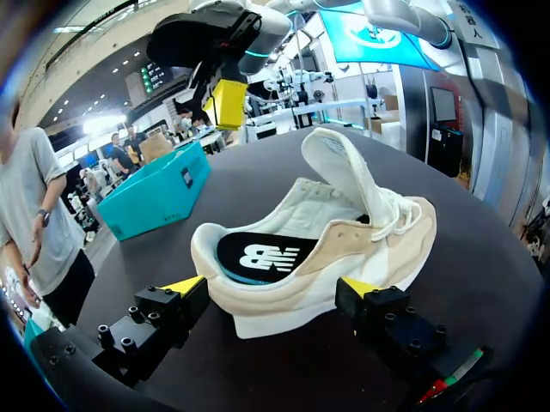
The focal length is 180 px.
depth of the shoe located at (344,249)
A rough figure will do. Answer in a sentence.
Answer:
The shoe located at (344,249) sits 12 centimetres from the camera.
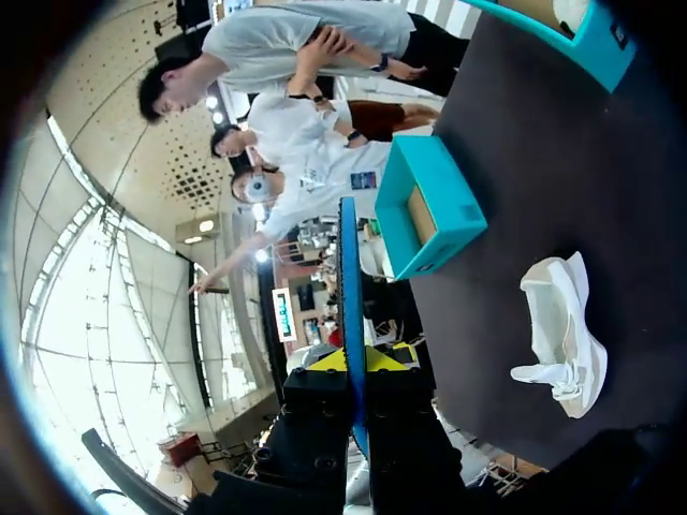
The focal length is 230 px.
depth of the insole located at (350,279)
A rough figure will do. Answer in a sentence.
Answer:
The insole located at (350,279) sits 10 centimetres from the camera.
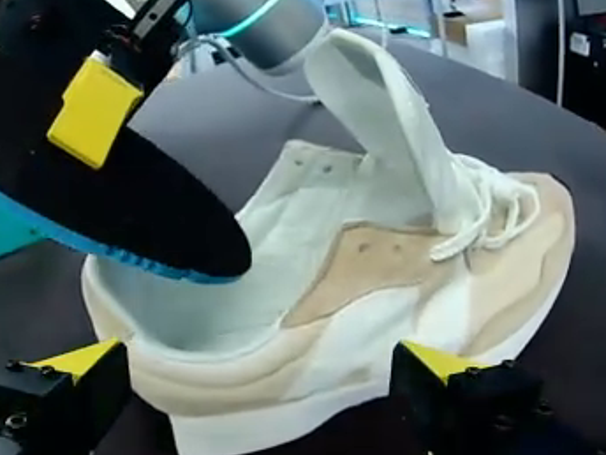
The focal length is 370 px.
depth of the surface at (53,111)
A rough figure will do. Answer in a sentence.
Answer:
The surface at (53,111) sits 10 centimetres from the camera.
